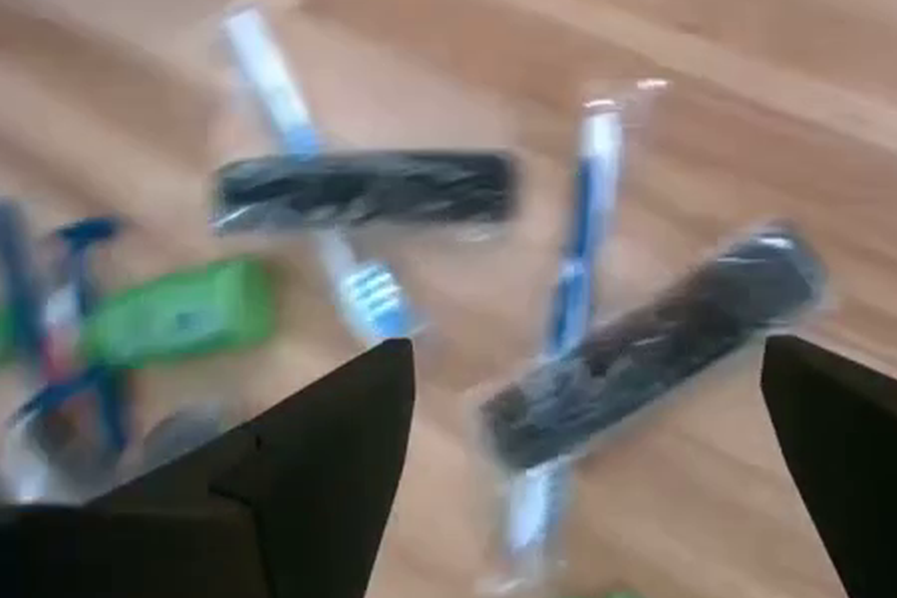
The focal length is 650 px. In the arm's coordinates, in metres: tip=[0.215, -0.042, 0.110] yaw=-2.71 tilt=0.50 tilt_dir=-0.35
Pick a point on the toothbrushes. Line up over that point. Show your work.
Toothbrushes: pixel (567, 270)
Going straight down, the gripper lands at: (699, 297)
Offset right in the image ≈ -0.048 m
Offset up in the image ≈ 0.009 m
Image right, in the arm's axes = (cos(yaw), sin(yaw)) = (cos(-2.71), sin(-2.71)) = (-0.908, -0.418)
Image up, in the arm's axes = (-sin(yaw), cos(yaw)) = (0.418, -0.908)
Move = offset right * image right + offset up * image up = -0.048 * (-0.908, -0.418) + 0.009 * (0.418, -0.908) = (0.047, 0.012) m
New position = tip + move = (0.215, -0.042) + (0.047, 0.012) = (0.262, -0.030) m
Length of the move = sqrt(0.047^2 + 0.012^2) = 0.049 m
Lined up before moving (within 0.02 m)? 0.049 >= 0.02, so no
